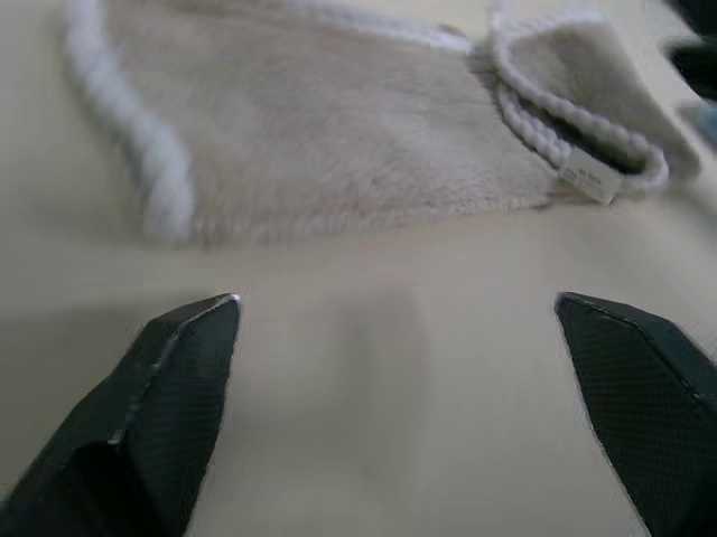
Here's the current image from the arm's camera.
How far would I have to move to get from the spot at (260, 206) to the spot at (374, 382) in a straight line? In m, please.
0.058 m.

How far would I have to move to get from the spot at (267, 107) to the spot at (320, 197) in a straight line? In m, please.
0.037 m.

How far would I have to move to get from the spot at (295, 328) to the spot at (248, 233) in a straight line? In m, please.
0.029 m.

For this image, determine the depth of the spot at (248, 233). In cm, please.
12.1 cm.

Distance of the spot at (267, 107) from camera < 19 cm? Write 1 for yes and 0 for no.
1

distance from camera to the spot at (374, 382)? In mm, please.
119 mm.

